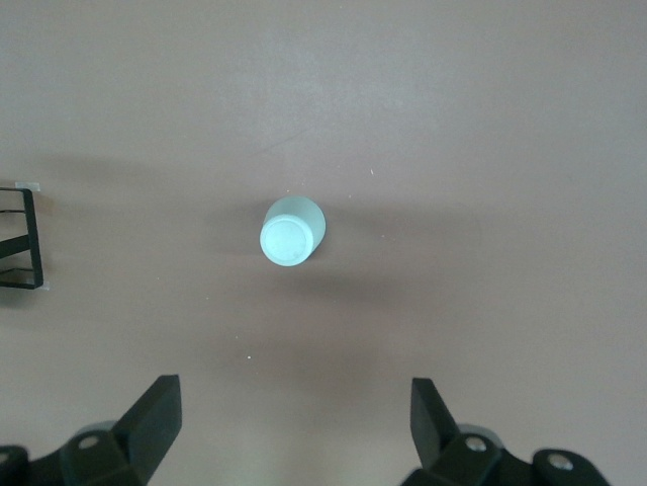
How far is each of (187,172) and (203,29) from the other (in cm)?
16.3

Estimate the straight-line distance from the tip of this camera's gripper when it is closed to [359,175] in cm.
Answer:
34.5

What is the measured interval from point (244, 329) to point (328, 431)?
19.8 cm

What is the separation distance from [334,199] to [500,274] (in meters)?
0.23

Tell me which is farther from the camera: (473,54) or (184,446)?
(184,446)

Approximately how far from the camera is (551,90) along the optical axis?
440mm

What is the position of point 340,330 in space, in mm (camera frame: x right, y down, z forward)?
(19, 115, 526)

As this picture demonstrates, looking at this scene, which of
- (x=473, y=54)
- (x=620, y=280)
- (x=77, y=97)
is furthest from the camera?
(x=620, y=280)

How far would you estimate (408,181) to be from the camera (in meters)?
0.47

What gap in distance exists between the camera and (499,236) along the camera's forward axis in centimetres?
48.5

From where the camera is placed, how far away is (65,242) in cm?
51.0

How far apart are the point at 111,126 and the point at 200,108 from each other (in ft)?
0.37

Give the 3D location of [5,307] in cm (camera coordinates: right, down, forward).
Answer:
(-44.4, 8.7, 53.7)

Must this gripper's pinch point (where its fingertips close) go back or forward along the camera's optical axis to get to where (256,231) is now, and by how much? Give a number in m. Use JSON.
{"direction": "forward", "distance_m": 0.332}

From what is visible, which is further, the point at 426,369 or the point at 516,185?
the point at 426,369

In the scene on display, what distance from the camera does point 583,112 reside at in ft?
1.46

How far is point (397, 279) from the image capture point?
50.5 centimetres

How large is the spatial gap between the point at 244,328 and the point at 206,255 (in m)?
0.11

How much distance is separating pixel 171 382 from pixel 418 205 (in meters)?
0.39

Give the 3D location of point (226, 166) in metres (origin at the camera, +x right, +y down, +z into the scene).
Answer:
(-0.121, -0.095, 0.477)

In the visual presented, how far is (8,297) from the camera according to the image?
0.53 meters

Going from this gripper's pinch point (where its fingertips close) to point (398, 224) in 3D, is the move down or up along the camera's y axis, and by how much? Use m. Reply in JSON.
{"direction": "up", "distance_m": 0.085}

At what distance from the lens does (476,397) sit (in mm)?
544

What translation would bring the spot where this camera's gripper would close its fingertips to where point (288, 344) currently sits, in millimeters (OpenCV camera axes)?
(-40, 77, 371)

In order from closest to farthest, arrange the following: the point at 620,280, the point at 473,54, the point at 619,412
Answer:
the point at 473,54
the point at 620,280
the point at 619,412

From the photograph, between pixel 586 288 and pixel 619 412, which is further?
pixel 619 412

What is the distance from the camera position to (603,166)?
1.505ft
